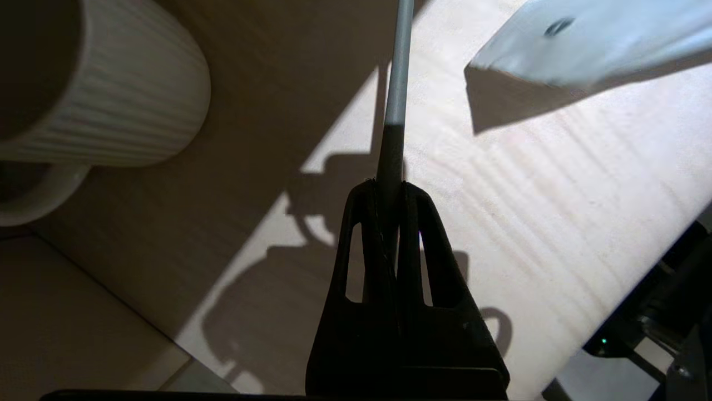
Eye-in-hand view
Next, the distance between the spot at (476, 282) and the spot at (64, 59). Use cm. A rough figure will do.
About 21 centimetres apart.
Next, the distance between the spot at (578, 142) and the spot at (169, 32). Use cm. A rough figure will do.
About 22 centimetres apart.
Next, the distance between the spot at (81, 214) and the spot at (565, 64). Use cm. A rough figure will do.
About 29 centimetres apart.
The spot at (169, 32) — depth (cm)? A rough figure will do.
The camera is 17 centimetres from the spot at (169, 32).
